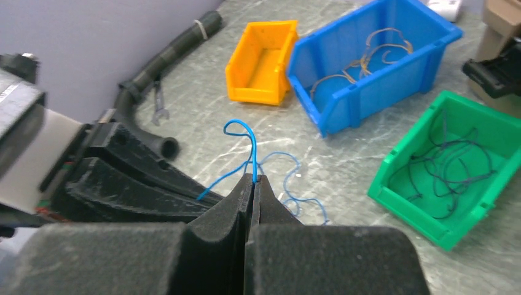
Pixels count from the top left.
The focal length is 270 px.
the orange bin @ x=252, y=61 range from camera:
62.3 cm
approx. length of the orange bin @ x=252, y=61:
18.4 cm
the blue bin @ x=344, y=101 or the wrench farther away:
the wrench
